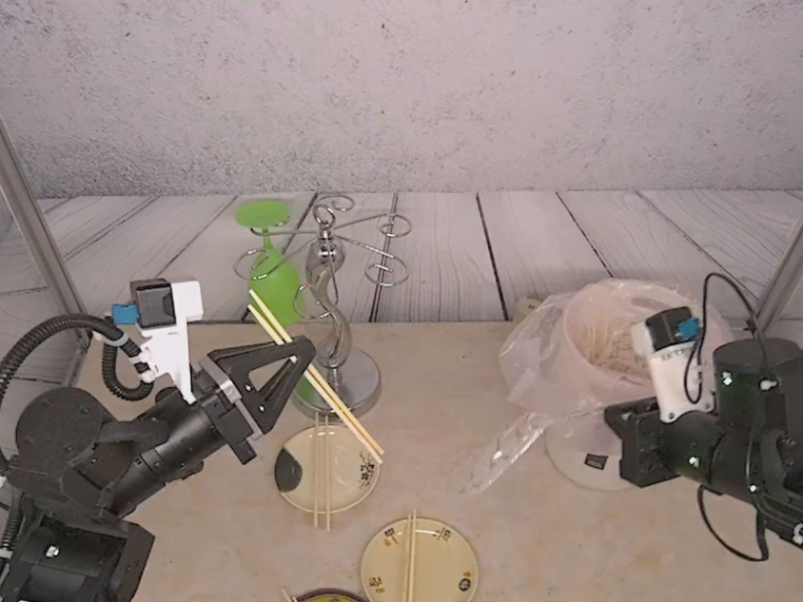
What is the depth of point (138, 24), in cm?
89.3
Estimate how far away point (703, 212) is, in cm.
111.4
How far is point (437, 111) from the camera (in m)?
0.99
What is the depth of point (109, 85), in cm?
95.3
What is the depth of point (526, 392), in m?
0.90
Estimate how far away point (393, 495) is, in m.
1.02
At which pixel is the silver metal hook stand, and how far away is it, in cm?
(331, 222), 91.0 cm
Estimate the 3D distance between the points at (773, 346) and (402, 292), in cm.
75.8
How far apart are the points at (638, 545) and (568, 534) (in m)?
0.09
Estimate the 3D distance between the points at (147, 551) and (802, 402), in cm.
47.5
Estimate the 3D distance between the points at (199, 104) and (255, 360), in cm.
57.3
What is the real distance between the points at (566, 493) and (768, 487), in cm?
54.3
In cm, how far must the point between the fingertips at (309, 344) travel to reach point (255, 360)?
5.2
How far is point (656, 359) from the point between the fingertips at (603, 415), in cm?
11.1
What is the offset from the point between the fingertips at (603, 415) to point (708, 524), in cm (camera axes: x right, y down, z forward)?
5.4, 8.6, -10.9
